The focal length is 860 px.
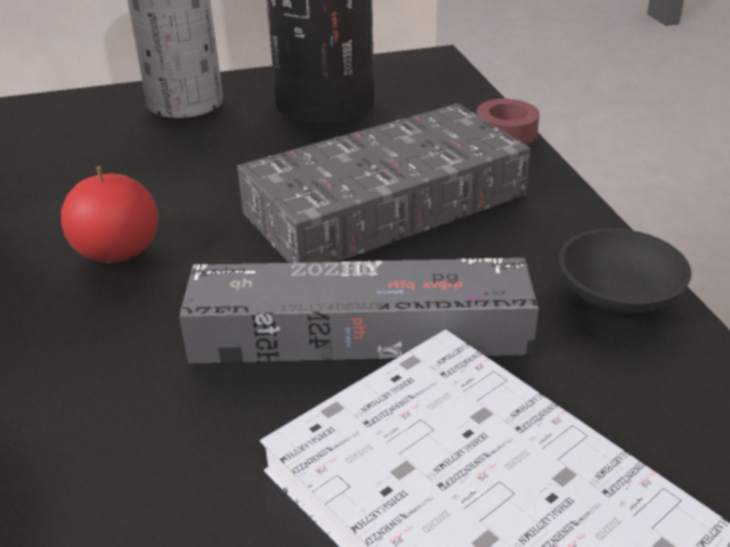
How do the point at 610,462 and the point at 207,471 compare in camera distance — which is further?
the point at 207,471

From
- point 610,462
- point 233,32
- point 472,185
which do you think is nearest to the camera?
point 610,462

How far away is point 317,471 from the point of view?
1.305ft

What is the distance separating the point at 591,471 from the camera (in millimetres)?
392

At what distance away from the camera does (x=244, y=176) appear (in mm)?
592

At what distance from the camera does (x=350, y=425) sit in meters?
0.42

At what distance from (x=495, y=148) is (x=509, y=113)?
127 mm

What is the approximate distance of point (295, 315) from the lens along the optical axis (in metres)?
0.47

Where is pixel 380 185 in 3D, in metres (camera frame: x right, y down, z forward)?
(0.010, -0.059, 0.572)

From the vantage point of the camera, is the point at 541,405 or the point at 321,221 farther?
the point at 321,221

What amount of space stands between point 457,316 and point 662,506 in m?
0.15

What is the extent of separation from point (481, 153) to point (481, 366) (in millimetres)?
205

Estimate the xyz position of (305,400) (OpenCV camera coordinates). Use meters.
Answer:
(-0.032, 0.069, 0.466)

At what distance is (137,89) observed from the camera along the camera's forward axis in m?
0.80

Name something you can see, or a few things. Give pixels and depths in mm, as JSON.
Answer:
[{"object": "box", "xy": [355, 309], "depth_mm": 472}]

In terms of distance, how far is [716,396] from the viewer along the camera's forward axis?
0.46 metres

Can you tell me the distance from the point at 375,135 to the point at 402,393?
0.25 meters

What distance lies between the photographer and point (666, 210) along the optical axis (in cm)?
233.1
